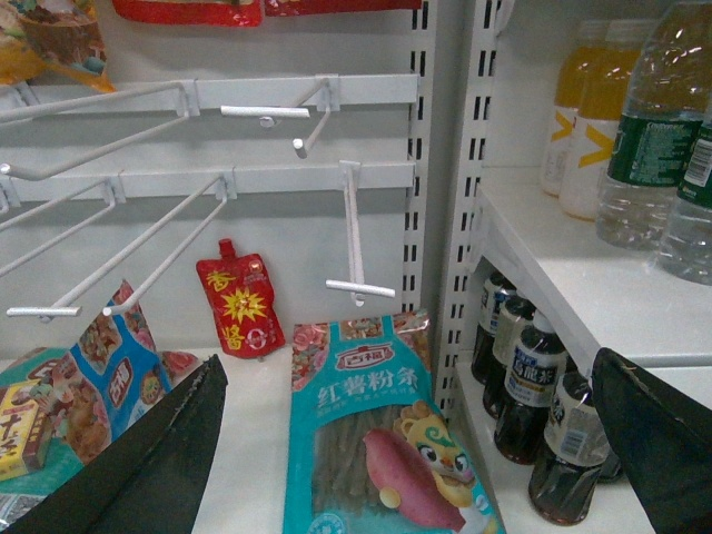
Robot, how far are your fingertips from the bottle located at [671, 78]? ~36.8 centimetres
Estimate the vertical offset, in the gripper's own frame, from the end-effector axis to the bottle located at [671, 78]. up: 3.2 centimetres
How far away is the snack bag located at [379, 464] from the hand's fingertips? ~36.7 centimetres
